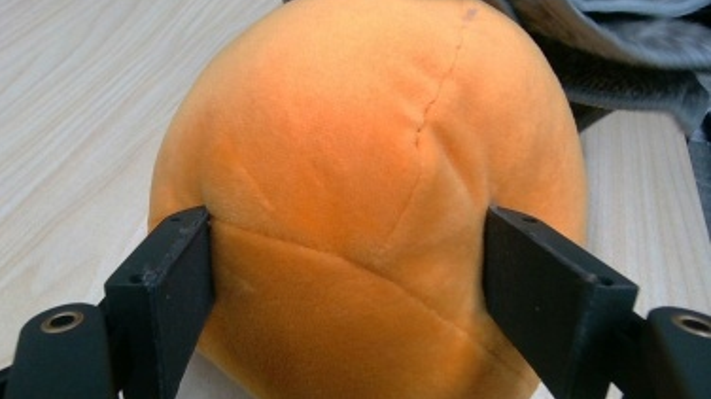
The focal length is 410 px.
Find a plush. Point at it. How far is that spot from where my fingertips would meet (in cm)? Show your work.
Where the fingertips would meet: at (345, 233), depth ≈ 11.4 cm
Plush: at (364, 125), depth ≈ 7.5 cm
Ahead = object depth - fingertip depth = 7.5 - 11.4 = -3.9 cm
Right of the fingertips ≈ 0.0 cm
Down from the fingertips ≈ -2.2 cm
Distance = √(ahead² + right² + down²) = √((-3.9)² + 0.0² + (-2.2)²) = 4.5 cm
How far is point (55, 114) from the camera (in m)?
0.228
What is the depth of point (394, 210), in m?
0.074
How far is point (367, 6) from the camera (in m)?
0.086
